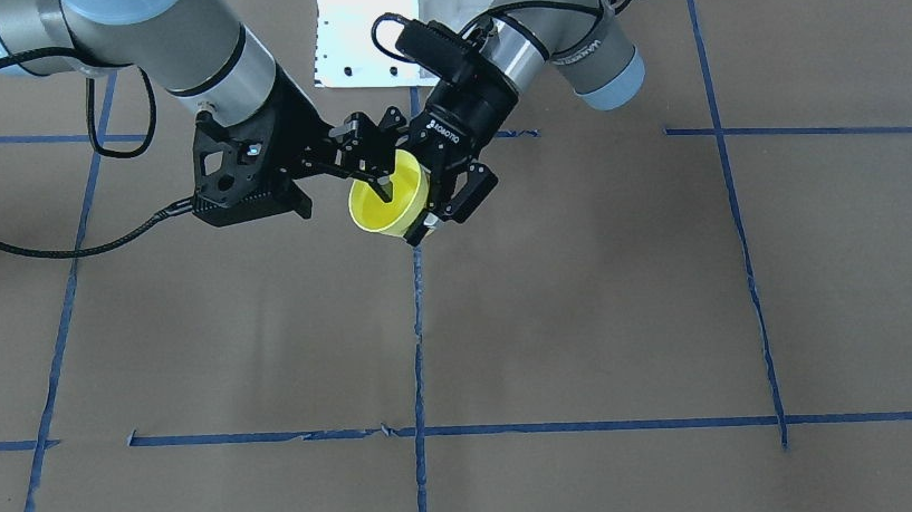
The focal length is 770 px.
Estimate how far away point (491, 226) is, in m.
0.948
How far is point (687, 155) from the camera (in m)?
1.007
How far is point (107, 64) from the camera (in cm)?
53.3
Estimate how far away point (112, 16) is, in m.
0.479
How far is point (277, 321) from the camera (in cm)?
88.0
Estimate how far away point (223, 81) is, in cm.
54.5
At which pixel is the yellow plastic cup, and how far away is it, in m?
(409, 176), 0.768 m
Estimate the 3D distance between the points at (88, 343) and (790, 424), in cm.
78.5
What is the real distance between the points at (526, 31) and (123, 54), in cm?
36.4
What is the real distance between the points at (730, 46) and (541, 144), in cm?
32.2
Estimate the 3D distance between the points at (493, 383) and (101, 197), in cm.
52.6
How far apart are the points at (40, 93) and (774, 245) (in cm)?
95.7
